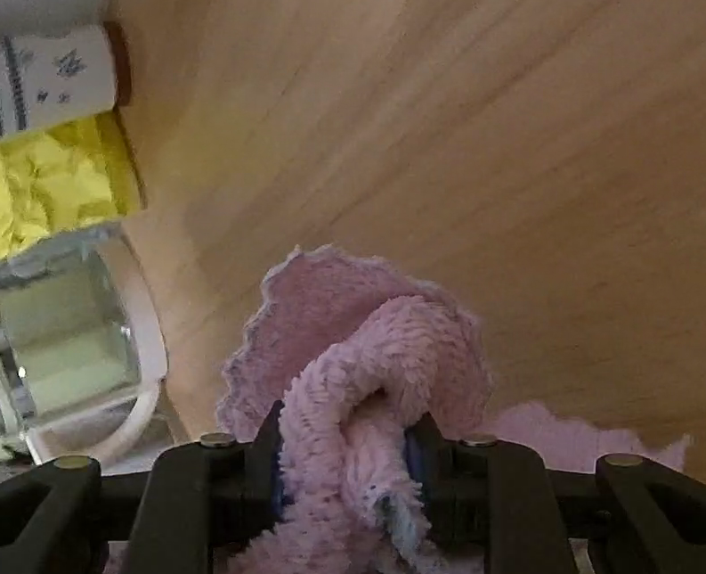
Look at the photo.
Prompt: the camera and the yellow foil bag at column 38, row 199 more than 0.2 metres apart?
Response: Yes.

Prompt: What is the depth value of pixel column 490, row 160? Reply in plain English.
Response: 0.171 metres.

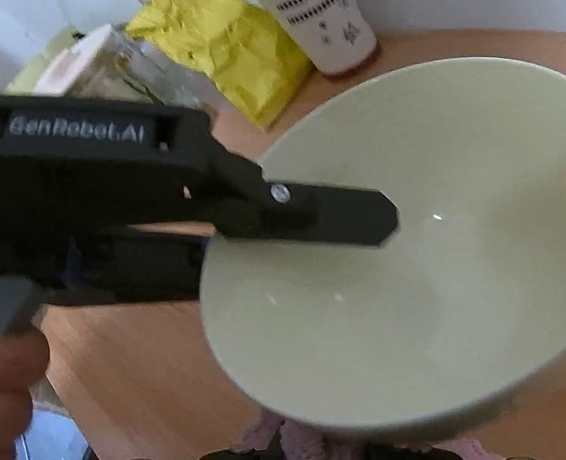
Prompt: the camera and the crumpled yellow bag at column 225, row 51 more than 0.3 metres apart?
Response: Yes.

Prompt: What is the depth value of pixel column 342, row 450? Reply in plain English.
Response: 0.101 metres.

